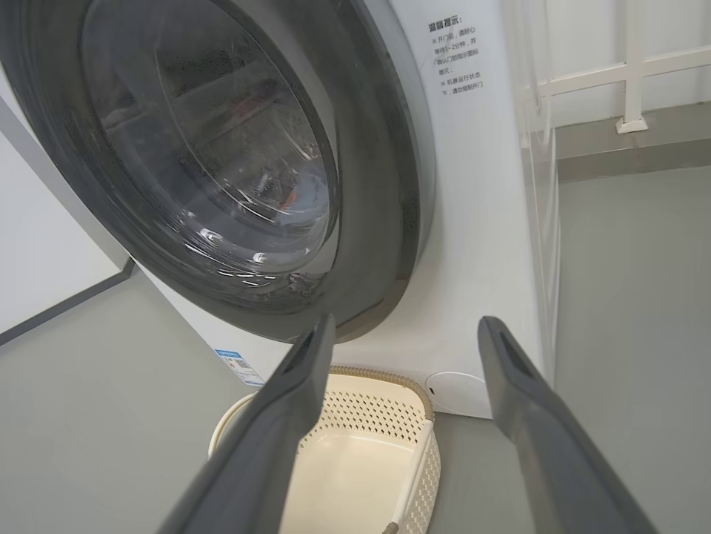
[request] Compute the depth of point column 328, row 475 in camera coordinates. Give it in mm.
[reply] 547 mm
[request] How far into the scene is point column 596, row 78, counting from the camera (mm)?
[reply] 793 mm
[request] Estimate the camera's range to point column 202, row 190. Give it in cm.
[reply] 50.5 cm
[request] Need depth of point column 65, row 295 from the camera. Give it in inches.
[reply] 59.3 in
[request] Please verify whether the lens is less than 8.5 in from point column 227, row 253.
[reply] No
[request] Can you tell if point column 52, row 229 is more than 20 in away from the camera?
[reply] Yes
